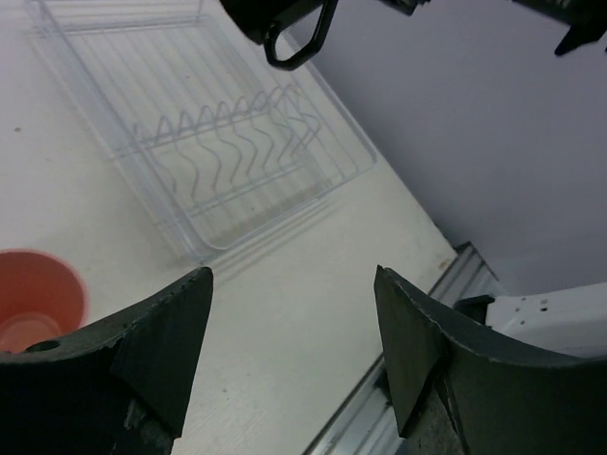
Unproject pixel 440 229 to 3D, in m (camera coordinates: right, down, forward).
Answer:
(0.292, 0.005, 0.795)

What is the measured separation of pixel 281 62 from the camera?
30.0 cm

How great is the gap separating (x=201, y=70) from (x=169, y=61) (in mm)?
49

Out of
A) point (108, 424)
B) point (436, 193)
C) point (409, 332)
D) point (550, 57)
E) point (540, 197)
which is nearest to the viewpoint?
point (108, 424)

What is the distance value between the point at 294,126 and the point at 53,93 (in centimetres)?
35.1

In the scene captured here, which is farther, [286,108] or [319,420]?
[286,108]

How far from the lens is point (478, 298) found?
0.496m

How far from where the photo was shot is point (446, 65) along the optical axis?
651mm

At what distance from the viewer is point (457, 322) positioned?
0.299 ft

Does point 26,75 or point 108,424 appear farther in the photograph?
point 26,75

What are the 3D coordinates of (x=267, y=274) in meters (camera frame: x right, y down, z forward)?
(-0.048, 0.063, 0.510)

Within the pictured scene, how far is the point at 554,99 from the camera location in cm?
57.2

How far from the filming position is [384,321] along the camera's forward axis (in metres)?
0.134

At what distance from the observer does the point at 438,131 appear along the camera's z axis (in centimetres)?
71.0

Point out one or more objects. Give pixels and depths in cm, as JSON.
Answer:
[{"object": "pink cup", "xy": [35, 297], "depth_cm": 33.2}]

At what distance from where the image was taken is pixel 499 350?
7.1 centimetres

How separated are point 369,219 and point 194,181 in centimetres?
30.3

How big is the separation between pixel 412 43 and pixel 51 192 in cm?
61.3
